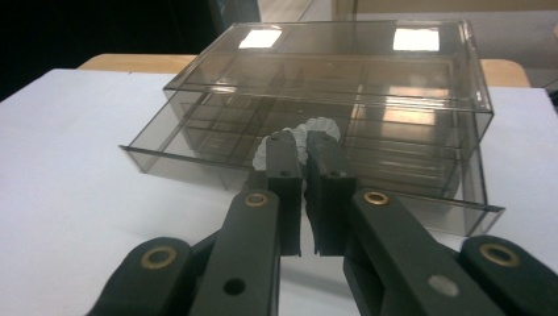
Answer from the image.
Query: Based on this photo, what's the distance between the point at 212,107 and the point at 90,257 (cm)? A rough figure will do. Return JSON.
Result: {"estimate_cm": 18}
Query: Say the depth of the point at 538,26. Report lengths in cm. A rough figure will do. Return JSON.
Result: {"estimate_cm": 166}
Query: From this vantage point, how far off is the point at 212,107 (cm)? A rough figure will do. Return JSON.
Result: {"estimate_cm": 25}
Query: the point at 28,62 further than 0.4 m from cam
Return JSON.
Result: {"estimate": true}
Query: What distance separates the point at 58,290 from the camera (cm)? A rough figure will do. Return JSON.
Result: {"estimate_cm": 24}
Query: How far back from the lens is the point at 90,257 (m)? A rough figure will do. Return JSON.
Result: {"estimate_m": 0.26}
